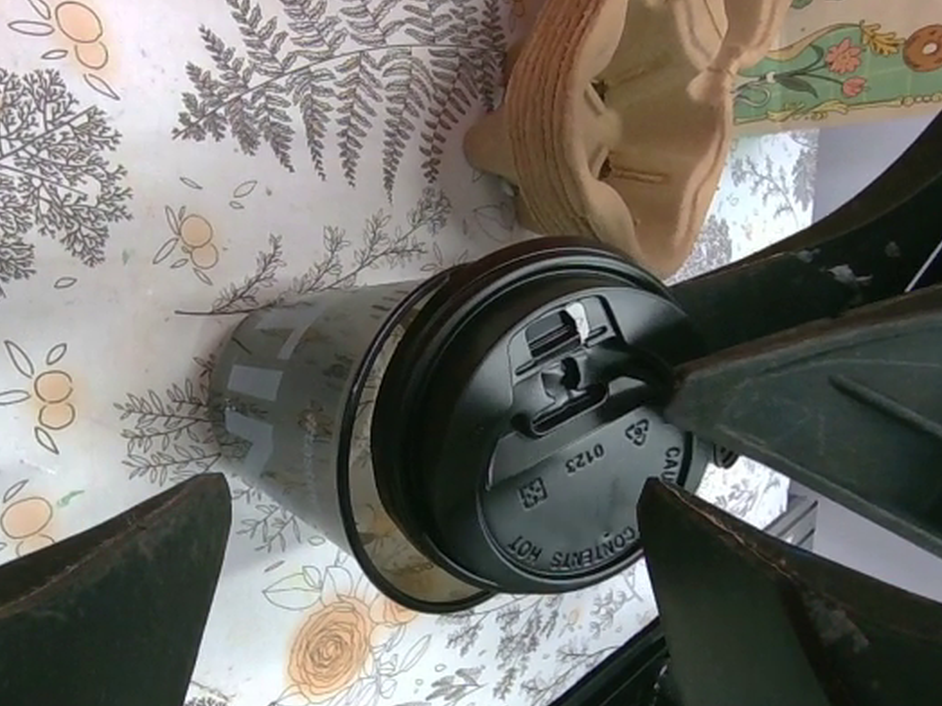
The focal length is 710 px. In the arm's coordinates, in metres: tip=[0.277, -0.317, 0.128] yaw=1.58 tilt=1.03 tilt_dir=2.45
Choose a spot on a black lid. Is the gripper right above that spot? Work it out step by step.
Black lid: pixel (552, 439)
Going straight down, the gripper lands at: (434, 494)
Gap right in the image ≈ 0.021 m
Gap up in the image ≈ 0.011 m
Image right, in the arm's axes = (cos(yaw), sin(yaw)) = (cos(1.58), sin(1.58)) = (-0.009, 1.000)
Image up, in the arm's axes = (-sin(yaw), cos(yaw)) = (-1.000, -0.009)
Move = gap right × image right + gap up × image up = 0.021 × (-0.009, 1.000) + 0.011 × (-1.000, -0.009) = (-0.011, 0.021) m
Target = tip + move = (0.277, -0.317) + (-0.011, 0.021) = (0.266, -0.296) m
Distance to move = √((-0.011)² + 0.021²) = 0.024 m
Lined up (within 0.02 m)? 0.024 ≥ 0.02, so no
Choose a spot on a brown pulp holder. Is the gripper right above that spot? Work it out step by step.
Brown pulp holder: pixel (635, 97)
Going straight down, the gripper lands at: (434, 494)
Gap right in the image ≈ 0.178 m
Gap up in the image ≈ 0.123 m
Image right, in the arm's axes = (cos(yaw), sin(yaw)) = (cos(1.58), sin(1.58)) = (-0.009, 1.000)
Image up, in the arm's axes = (-sin(yaw), cos(yaw)) = (-1.000, -0.009)
Move = gap right × image right + gap up × image up = 0.178 × (-0.009, 1.000) + 0.123 × (-1.000, -0.009) = (-0.125, 0.177) m
Target = tip + move = (0.277, -0.317) + (-0.125, 0.177) = (0.152, -0.140) m
Distance to move = √((-0.125)² + 0.177²) = 0.217 m
Lined up (within 0.02 m)? 0.217 ≥ 0.02, so no
